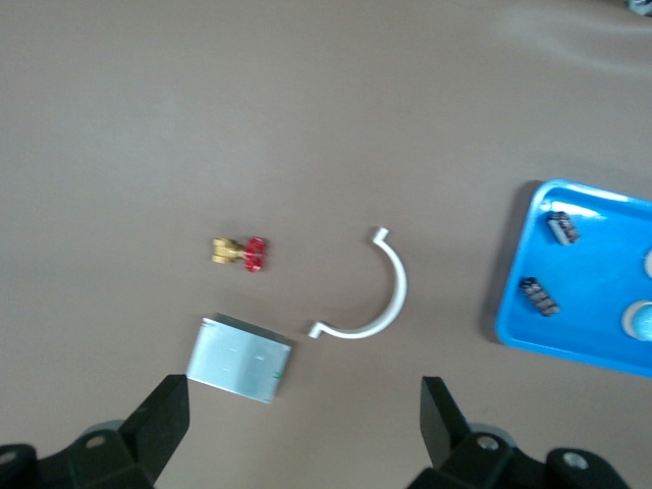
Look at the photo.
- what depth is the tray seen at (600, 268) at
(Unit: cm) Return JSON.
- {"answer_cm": 62.4}
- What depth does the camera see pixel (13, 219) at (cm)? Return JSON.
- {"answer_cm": 58.2}
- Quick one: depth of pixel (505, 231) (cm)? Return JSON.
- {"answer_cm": 61.3}
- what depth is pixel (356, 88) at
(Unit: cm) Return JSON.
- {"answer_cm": 57.7}
